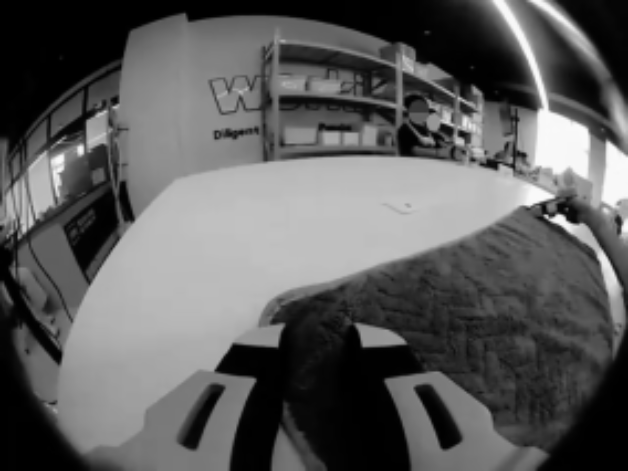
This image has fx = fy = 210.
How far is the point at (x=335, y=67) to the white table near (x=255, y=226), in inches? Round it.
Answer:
About 111 inches.
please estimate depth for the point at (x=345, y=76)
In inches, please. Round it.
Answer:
About 84 inches.
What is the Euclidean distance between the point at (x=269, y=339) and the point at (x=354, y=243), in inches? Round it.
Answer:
About 6 inches.
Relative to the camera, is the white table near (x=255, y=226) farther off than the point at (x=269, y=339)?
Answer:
Yes.
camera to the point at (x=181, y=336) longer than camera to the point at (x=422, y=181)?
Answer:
No.
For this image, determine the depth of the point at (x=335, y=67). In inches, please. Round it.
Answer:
About 80 inches.
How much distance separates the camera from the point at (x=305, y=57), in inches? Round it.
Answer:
About 66 inches.
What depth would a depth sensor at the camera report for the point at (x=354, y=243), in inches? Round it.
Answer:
About 9 inches.
